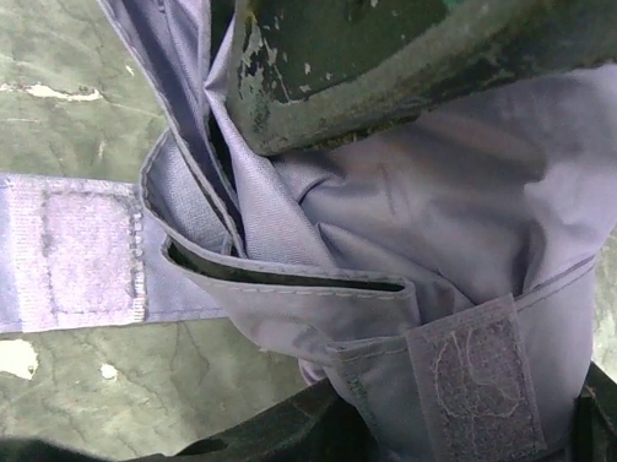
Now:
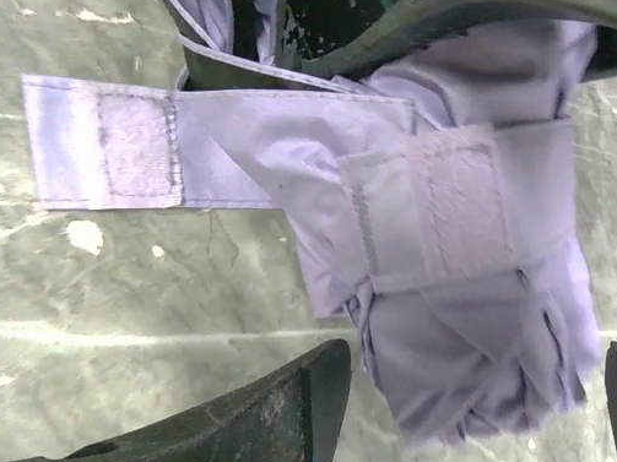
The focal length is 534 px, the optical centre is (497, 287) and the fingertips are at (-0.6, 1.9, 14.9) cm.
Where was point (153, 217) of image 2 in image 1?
[106, 331]
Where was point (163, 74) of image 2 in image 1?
[133, 162]
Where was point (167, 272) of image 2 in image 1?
[118, 395]
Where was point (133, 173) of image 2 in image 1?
[83, 286]
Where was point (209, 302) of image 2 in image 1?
[168, 427]
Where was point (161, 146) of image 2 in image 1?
[121, 252]
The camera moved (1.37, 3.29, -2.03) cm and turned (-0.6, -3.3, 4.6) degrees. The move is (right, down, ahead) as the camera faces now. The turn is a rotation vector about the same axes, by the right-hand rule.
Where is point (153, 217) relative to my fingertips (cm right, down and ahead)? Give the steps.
Same point in image 1: (106, 331)
Lens distortion: small
Without the rotation = (106, 331) rotated by (0.6, 3.3, -4.6) degrees = (156, 353)
Disparity in y = 353 - 217 = 136 px
Pixels from centre = 353 - 287 = 66 px
Depth = (focal length · move down - pixels from centre · move ahead) / disparity = (534 · 3.29 - 66 · (-2.03)) / 136 = (1756.86 - (-133.98)) / 136 = 1890.84 / 136 = 13.9 cm
Right of the camera ≈ -9.1 cm
Down from the camera ≈ -1.9 cm
Offset = (right, down, depth) - fingertips = (-9.1, -1.9, 13.9) - (-0.6, 1.9, 14.9) = (-8.5, -3.8, -1.0) cm
Would the fingertips close on that exact spot? no
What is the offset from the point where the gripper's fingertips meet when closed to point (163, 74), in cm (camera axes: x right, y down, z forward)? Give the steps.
Same point in image 1: (133, 162)
Lens distortion: small
Without the rotation = (133, 162) rotated by (0.6, 3.3, -4.6) degrees = (167, 188)
Disparity in y = 188 - 74 = 114 px
Pixels from centre = 188 - 287 = -99 px
Depth = (focal length · move down - pixels from centre · move ahead) / disparity = (534 · 3.29 - (-99) · (-2.03)) / 114 = (1756.86 - 200.97) / 114 = 1555.89 / 114 = 13.6 cm
Right of the camera ≈ -8.6 cm
Down from the camera ≈ -5.6 cm
Offset = (right, down, depth) - fingertips = (-8.6, -5.6, 13.6) - (-0.6, 1.9, 14.9) = (-8.0, -7.5, -1.3) cm
Would the fingertips close on that exact spot? no
